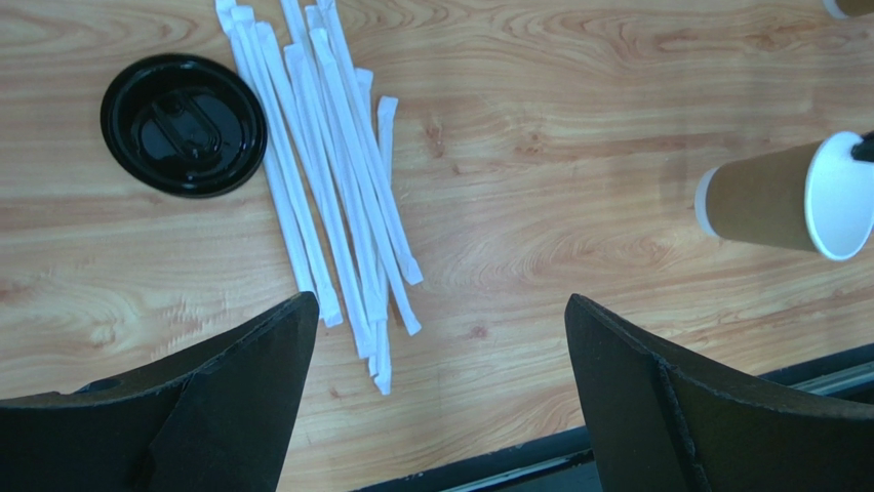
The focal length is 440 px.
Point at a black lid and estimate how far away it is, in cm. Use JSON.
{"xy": [183, 123], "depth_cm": 28.7}
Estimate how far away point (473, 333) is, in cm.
39.1
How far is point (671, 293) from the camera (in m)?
0.451
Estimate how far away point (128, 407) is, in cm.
6.1
